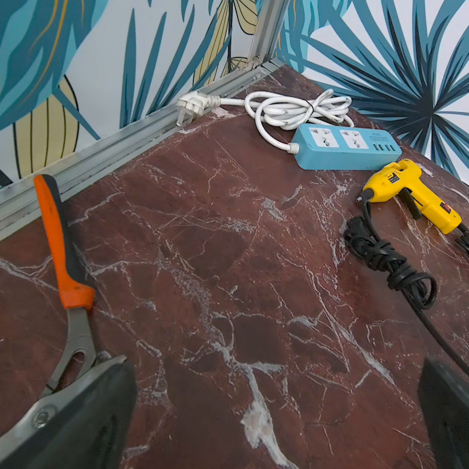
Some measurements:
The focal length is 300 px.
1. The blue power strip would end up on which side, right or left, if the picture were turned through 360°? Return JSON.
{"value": "right"}
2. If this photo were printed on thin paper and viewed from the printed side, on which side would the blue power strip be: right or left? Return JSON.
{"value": "right"}
